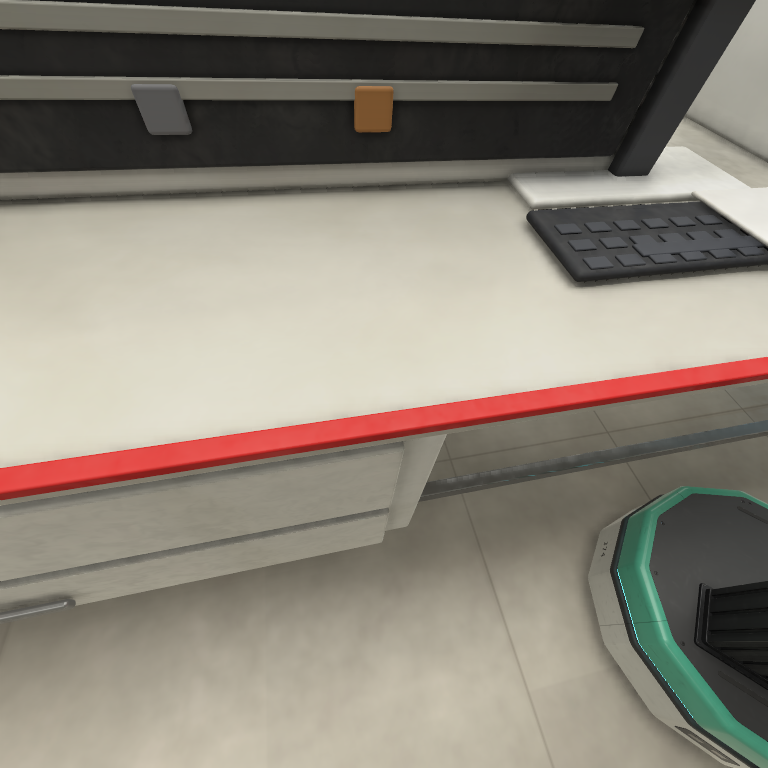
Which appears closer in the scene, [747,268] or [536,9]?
[536,9]

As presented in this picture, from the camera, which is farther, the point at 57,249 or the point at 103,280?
the point at 57,249

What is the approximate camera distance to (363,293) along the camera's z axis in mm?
494

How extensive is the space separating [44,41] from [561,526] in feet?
4.682

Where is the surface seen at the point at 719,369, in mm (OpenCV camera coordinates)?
(401, -17, 428)

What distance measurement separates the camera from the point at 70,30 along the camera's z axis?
0.425 metres

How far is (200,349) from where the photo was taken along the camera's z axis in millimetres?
419

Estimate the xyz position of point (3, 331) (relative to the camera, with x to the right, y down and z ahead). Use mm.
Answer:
(-444, -61, 418)

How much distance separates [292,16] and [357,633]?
118.0cm

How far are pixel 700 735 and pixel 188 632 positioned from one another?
114.2 cm

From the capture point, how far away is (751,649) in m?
0.643

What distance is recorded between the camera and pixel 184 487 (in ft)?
1.470

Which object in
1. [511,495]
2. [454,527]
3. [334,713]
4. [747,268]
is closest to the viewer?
[747,268]

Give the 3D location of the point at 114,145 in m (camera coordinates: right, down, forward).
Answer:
(-0.395, -0.350, 0.524)

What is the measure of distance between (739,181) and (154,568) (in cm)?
142.6

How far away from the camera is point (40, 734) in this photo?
30.02 inches

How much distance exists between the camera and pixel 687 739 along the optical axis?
32.22 inches

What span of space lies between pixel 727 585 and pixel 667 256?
75.1 centimetres

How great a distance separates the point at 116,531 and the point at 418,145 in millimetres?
766

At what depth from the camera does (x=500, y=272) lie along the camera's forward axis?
54.1 centimetres

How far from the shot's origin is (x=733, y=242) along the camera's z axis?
57.8 cm

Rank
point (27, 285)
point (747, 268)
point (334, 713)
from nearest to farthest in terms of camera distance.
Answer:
point (27, 285)
point (747, 268)
point (334, 713)
